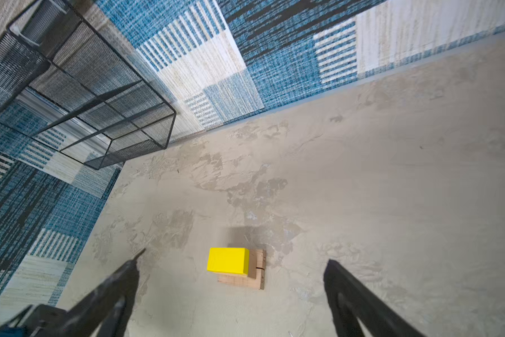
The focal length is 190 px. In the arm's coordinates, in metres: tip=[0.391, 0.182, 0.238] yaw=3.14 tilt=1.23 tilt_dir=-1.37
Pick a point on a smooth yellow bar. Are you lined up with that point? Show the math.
Smooth yellow bar: pixel (227, 260)
Spot straight below the gripper: (317, 313)
Error right in the picture ≈ -0.093 m
Error up in the picture ≈ 0.059 m
Picture right, in the arm's axes = (cos(yaw), sin(yaw)) = (cos(3.14), sin(3.14)) = (-1.000, 0.002)
Picture up, in the arm's axes = (-sin(yaw), cos(yaw)) = (-0.002, -1.000)
Move = error right · picture right + error up · picture up = -0.093 · (-1.000, 0.002) + 0.059 · (-0.002, -1.000) = (0.093, -0.059) m
Goal = tip + move = (0.391, 0.182) + (0.093, -0.059) = (0.484, 0.123) m
Distance to move = √(0.093² + (-0.059)²) = 0.110 m
Lined up (within 0.02 m)? 0.110 ≥ 0.02, so no
